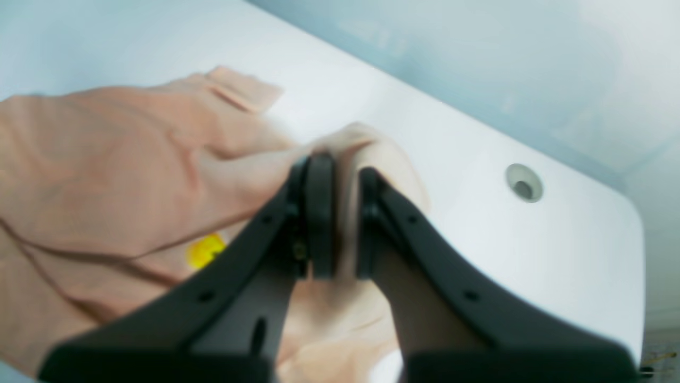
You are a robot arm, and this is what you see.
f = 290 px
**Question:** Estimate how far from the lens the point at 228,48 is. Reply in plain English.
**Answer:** It's roughly 0.433 m from the lens.

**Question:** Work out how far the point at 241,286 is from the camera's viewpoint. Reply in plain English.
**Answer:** Estimated at 0.061 m.

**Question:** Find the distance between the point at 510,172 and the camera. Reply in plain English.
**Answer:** Around 0.466 m.

